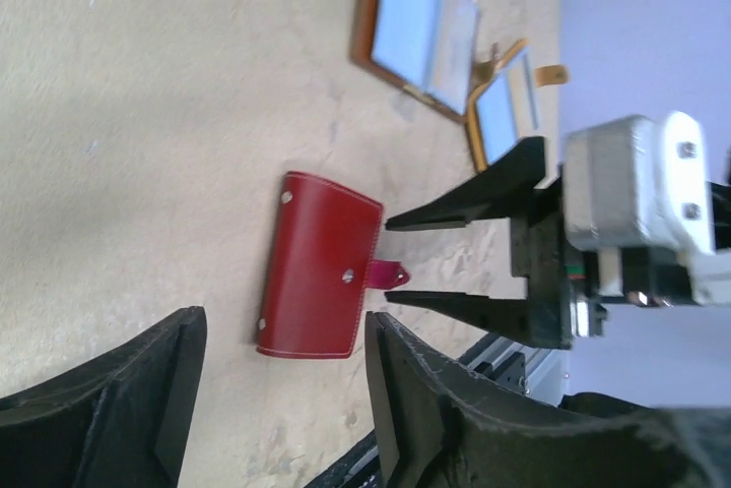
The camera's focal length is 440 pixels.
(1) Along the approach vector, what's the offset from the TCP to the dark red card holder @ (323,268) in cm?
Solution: 8.2 centimeters
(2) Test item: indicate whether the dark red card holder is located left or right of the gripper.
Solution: right
